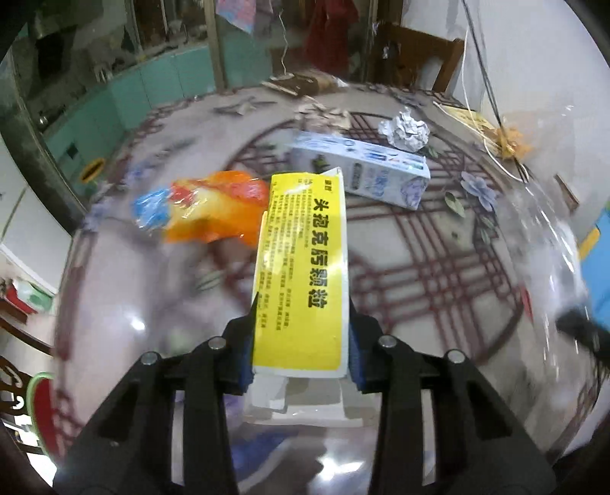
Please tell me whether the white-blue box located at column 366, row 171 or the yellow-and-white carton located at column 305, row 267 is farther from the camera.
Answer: That's the white-blue box.
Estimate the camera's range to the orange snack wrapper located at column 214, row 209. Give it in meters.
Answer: About 0.180 meters.
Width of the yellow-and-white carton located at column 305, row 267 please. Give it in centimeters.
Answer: 4.1 centimeters wide.
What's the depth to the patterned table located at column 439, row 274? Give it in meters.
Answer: 0.200 meters.
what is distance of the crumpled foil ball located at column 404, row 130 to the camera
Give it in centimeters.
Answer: About 28.3 centimeters from the camera.
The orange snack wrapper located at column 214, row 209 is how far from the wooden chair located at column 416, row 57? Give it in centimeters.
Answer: roughly 87.7 centimeters
